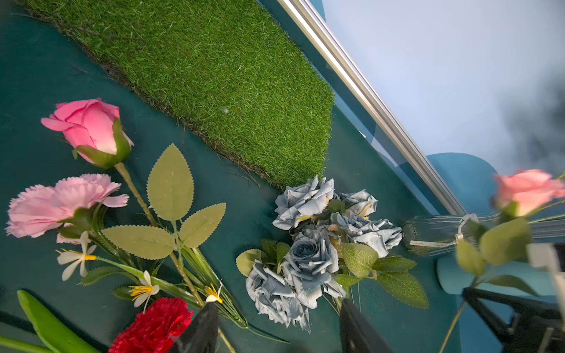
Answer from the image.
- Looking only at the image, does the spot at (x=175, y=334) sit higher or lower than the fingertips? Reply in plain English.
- The spot at (x=175, y=334) is lower in the image.
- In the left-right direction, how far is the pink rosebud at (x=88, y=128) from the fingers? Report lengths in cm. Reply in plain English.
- Roughly 16.0 centimetres to the left for the pink rosebud at (x=88, y=128).
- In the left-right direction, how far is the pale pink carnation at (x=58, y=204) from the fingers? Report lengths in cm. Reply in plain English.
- Roughly 16.4 centimetres to the left for the pale pink carnation at (x=58, y=204).
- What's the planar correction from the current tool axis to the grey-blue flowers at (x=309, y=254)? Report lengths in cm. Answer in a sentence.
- To center the grey-blue flowers at (x=309, y=254) on the tool axis, the gripper moves 3.8 centimetres to the right and 9.2 centimetres down.
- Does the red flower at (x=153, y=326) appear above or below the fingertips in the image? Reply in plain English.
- In the image, the red flower at (x=153, y=326) is below the fingertips.
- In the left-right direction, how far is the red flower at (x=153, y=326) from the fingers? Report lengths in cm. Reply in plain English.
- Roughly 10.4 centimetres to the left for the red flower at (x=153, y=326).
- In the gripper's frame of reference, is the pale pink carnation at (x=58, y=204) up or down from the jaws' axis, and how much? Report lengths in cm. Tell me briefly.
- Around 1.3 centimetres up, I think.
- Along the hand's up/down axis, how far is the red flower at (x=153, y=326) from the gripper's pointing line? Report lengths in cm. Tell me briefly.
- Should be 8.0 centimetres down.
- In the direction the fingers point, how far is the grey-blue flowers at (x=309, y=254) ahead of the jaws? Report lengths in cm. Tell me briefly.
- 12.5 centimetres ahead.
